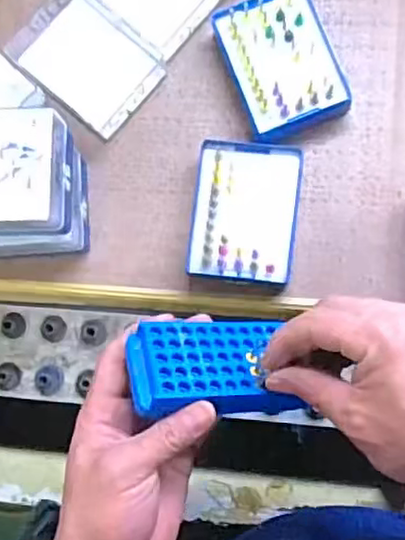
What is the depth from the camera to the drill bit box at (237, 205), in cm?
50.8
